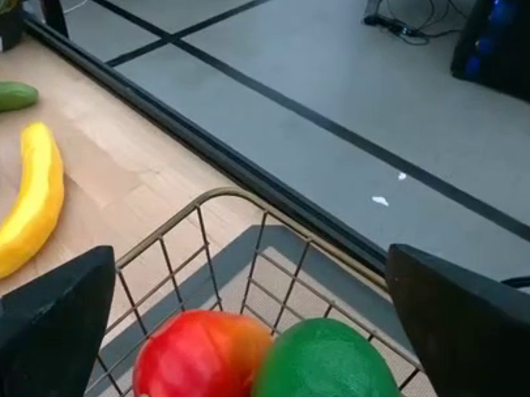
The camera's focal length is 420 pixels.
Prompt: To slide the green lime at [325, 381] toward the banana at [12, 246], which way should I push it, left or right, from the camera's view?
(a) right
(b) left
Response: b

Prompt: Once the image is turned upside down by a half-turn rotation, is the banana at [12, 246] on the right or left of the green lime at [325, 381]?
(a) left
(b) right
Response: b

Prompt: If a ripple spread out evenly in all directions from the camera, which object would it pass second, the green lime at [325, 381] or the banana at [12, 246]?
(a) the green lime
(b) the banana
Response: b

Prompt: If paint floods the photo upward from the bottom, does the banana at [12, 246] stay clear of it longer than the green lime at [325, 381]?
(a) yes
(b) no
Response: a

